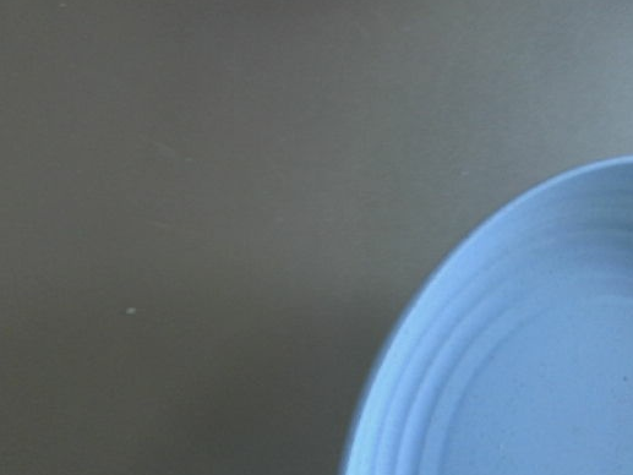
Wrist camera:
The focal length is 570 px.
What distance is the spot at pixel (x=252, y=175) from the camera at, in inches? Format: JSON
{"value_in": 9.7}
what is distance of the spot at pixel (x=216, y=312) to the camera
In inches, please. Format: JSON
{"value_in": 9.5}
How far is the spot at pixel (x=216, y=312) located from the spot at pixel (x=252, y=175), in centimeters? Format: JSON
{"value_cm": 6.1}
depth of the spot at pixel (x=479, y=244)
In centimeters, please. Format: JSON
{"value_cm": 17.8}
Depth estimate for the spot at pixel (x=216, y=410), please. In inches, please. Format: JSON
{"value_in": 9.4}
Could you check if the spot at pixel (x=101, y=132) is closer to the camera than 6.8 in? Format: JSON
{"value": false}
